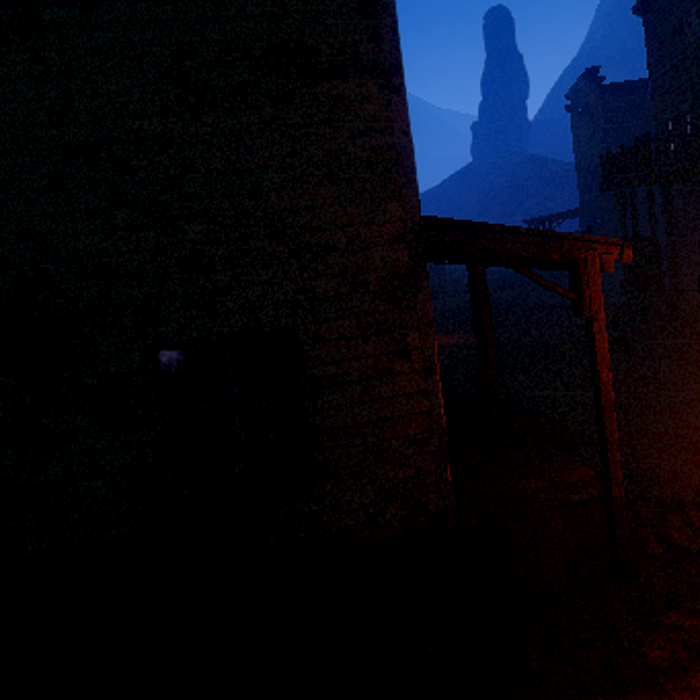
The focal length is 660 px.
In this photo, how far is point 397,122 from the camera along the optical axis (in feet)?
20.4

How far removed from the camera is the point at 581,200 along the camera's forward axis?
48084 mm

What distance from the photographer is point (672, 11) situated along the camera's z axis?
2158cm

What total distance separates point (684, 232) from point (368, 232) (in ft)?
72.2

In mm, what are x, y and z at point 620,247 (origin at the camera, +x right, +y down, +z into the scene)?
(2959, -1137, 6853)

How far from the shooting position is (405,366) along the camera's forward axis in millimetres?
6646

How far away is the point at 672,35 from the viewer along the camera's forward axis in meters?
22.0

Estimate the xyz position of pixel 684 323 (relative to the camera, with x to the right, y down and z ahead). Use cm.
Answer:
(929, -81, 1762)

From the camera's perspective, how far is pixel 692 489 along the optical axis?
9379 millimetres

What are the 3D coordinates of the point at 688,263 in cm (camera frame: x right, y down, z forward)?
(1297, -337, 2401)

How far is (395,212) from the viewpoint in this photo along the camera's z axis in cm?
639

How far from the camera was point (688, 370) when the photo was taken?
1535 cm

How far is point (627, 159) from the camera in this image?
19.1 metres
